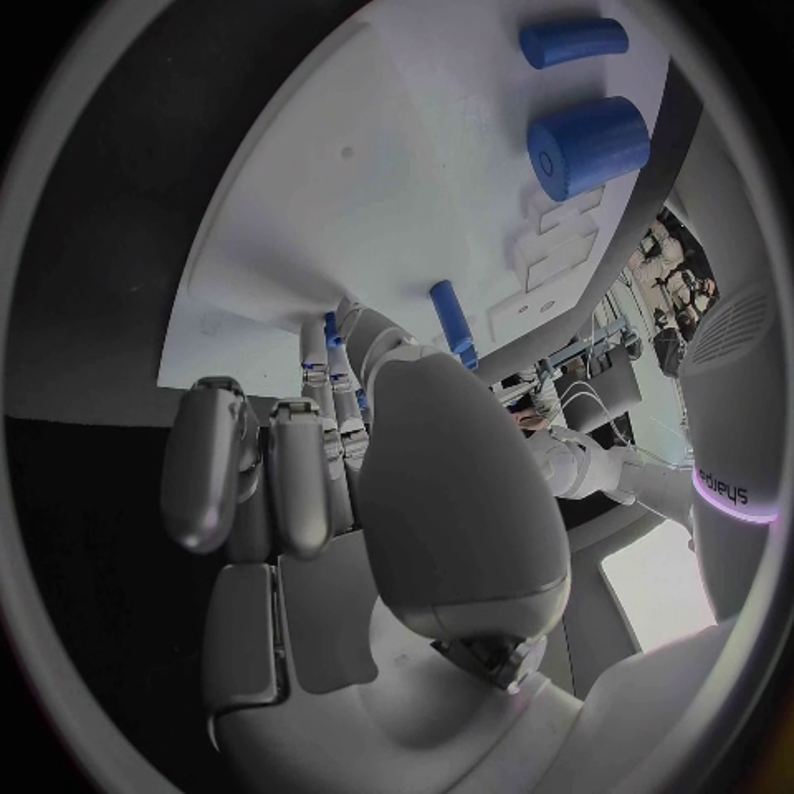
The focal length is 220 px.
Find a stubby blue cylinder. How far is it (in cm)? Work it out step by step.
Position in the image: (455, 330)
Endpoints: (437, 283), (464, 349)
Size in pixels = sqrt((464 - 437)^2 + (349 - 283)^2) = 71 px
Physical size: about 4.3 cm
Distance from the camera = focal length * physical size / size in pixels = 220 * 4.3 / 71 = 13.3 cm
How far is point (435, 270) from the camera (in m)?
0.14
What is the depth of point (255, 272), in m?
0.09
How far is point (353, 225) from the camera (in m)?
0.09
